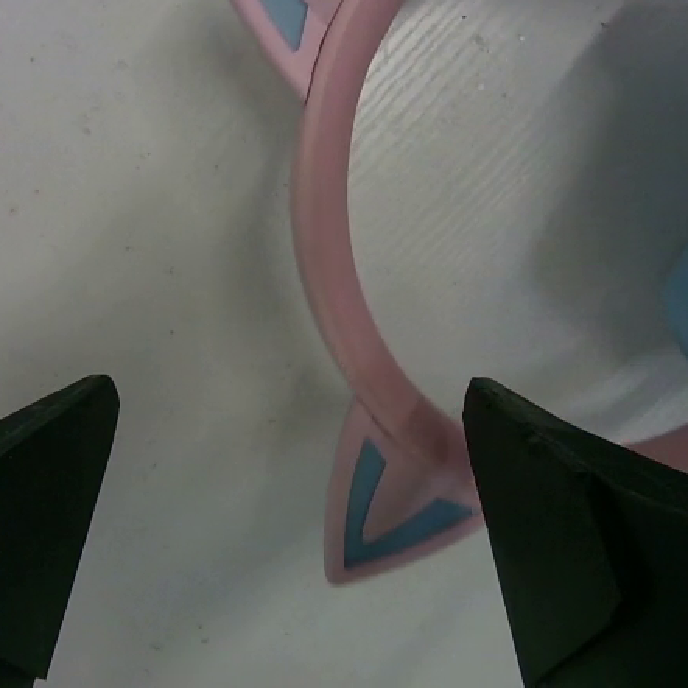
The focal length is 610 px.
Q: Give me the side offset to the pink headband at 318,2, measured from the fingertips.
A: That's 0.7 cm right.
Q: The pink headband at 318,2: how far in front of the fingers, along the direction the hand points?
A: Approx. 4.8 cm.
